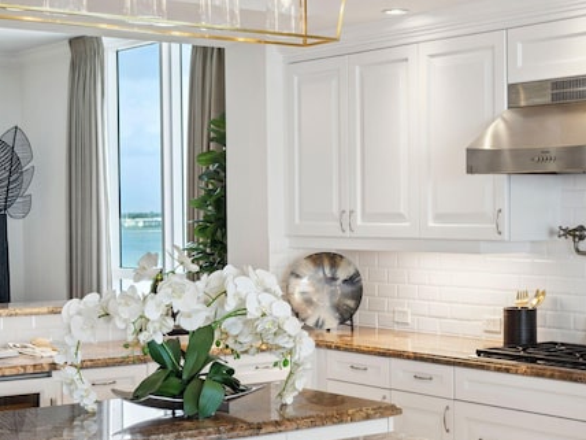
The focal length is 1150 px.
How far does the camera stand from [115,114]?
29.5 ft

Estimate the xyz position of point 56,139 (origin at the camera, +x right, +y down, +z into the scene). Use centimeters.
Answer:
(-198, -68, 969)

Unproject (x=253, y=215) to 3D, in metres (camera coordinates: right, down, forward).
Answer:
(-0.22, -0.02, 6.40)

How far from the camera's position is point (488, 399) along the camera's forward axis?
4883 millimetres

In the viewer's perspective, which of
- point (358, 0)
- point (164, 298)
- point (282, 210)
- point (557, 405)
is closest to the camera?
point (164, 298)

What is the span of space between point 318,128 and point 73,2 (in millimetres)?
3252

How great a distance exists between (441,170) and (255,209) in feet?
4.35

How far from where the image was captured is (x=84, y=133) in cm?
911

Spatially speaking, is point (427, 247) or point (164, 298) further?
point (427, 247)

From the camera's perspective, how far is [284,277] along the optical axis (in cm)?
633

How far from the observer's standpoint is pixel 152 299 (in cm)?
336

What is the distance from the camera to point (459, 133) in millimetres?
5354

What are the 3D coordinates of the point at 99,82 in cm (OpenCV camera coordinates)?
(-149, -106, 889)

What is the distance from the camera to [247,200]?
21.2 ft

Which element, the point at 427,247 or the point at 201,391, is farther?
the point at 427,247

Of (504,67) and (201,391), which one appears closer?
(201,391)

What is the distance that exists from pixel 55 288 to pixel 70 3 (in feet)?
23.2

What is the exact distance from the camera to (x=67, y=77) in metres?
9.43

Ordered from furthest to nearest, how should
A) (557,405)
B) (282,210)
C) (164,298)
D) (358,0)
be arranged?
(282,210)
(358,0)
(557,405)
(164,298)

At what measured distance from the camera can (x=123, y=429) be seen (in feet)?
11.0

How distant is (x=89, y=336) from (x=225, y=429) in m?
0.48

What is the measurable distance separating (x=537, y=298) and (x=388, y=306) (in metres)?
1.15

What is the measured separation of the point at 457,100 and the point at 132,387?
202 centimetres
